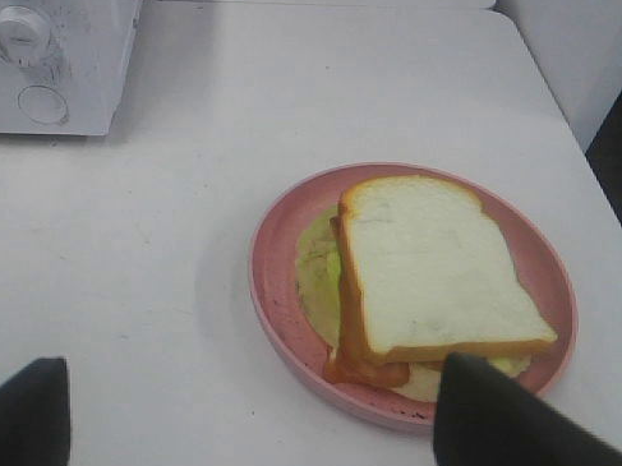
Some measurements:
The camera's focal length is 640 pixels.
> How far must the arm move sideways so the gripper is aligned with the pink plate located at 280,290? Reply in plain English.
To line the gripper up with the pink plate located at 280,290, it needs to move 2.3 centimeters right.
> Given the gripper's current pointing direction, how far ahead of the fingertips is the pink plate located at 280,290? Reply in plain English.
The forward offset of the pink plate located at 280,290 from the gripper's fingertips along the gripper's pointing direction is 28.1 centimeters.
